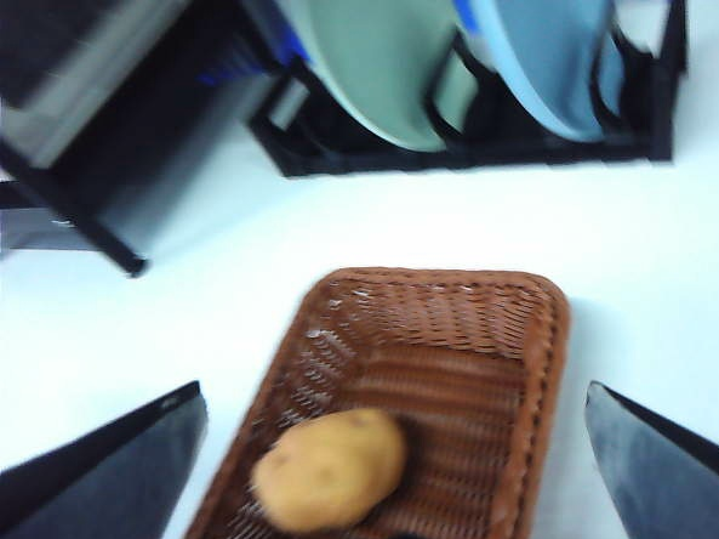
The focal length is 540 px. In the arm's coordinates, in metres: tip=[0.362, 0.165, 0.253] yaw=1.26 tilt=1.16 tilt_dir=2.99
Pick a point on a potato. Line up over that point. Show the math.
Potato: pixel (330, 469)
Spot straight below the gripper: below the image
Offset right in the image ≈ 0.000 m
Offset up in the image ≈ -0.034 m (as if seen from straight overhead; perspective puts the point's pixel above the landing spot)
Image right, in the arm's axes = (cos(yaw), sin(yaw)) = (cos(1.26), sin(1.26)) = (0.306, 0.952)
Image up, in the arm's axes = (-sin(yaw), cos(yaw)) = (-0.952, 0.306)
Move = offset right * image right + offset up * image up = 0.000 * (0.306, 0.952) + (-0.034) * (-0.952, 0.306) = (0.032, -0.010) m
Target = tip + move = (0.362, 0.165) + (0.032, -0.010) = (0.394, 0.155) m
Length of the move = sqrt(0.032^2 + (-0.010)^2) = 0.034 m
Lined up to begin with (within 0.02 m)? 0.034 >= 0.02, so no
